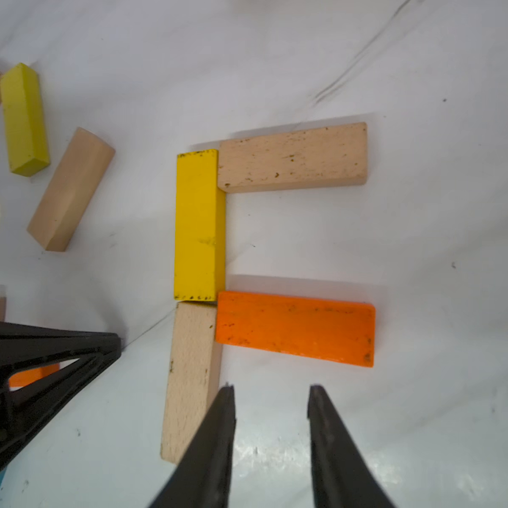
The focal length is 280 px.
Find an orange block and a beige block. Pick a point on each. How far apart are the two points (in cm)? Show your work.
Orange block: pixel (305, 327), depth ≈ 15.3 cm
Beige block: pixel (316, 157), depth ≈ 15.8 cm
Gap across the image ≈ 8.7 cm
Depth gap = 15.8 - 15.3 = 0.5 cm
Total distance = √(gap across the image² + depth gap²) = √(8.7² + 0.5²) = 8.7 cm
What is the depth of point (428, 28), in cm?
16.0
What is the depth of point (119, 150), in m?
0.218
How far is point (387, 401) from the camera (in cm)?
15.2
